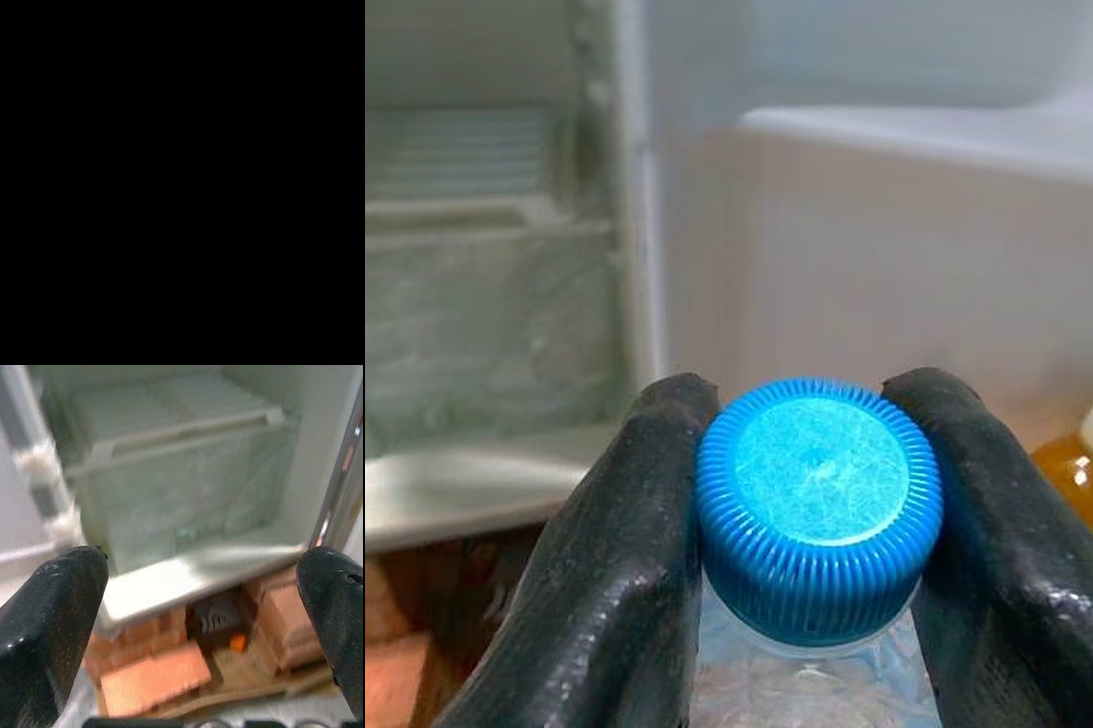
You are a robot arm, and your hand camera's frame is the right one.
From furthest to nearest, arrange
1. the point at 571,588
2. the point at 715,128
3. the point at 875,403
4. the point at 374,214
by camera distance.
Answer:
the point at 374,214, the point at 715,128, the point at 875,403, the point at 571,588

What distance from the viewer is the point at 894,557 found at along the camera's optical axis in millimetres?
67

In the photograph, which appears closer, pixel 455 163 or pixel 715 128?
pixel 715 128

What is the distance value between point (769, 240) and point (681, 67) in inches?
3.24

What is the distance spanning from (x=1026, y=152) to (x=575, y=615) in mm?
213

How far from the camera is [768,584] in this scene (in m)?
0.07

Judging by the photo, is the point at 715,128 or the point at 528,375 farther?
the point at 528,375

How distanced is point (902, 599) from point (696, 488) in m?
0.03

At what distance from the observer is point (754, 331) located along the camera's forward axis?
30.9 centimetres

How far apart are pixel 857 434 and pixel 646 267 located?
0.21 m

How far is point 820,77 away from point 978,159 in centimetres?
7.7

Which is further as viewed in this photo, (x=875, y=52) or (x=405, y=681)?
(x=405, y=681)

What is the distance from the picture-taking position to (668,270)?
273mm

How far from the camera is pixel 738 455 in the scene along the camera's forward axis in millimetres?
74

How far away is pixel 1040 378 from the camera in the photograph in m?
0.30

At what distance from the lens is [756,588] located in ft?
0.22

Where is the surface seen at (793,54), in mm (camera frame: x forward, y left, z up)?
(243, -26, 126)

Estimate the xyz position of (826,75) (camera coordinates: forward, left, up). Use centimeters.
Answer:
(24.7, -4.0, 11.9)

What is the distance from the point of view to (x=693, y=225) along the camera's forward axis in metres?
0.26

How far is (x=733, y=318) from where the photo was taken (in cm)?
30.1

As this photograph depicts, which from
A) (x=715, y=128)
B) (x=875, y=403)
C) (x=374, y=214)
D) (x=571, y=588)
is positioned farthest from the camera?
(x=374, y=214)

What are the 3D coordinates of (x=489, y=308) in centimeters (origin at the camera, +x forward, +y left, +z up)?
(52.6, 20.5, 4.8)

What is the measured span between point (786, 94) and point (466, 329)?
0.40m
